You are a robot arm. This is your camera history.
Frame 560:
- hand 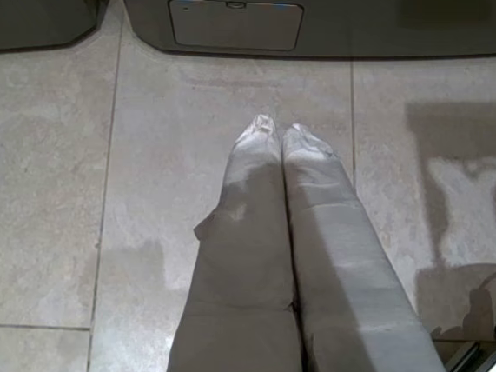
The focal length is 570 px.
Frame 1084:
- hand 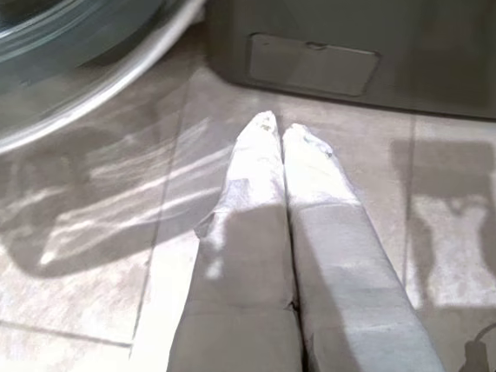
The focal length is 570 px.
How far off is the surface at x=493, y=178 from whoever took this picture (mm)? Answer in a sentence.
The surface at x=493, y=178 appears at a camera distance of 785 millimeters.
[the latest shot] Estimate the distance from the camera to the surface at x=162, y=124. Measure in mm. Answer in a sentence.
The image puts the surface at x=162, y=124 at a depth of 785 millimeters.
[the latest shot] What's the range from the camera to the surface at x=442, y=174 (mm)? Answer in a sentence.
The camera sees the surface at x=442, y=174 at a depth of 784 millimeters.
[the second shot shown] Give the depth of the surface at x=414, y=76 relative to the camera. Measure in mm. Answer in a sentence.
The distance between the lens and the surface at x=414, y=76 is 705 millimeters.
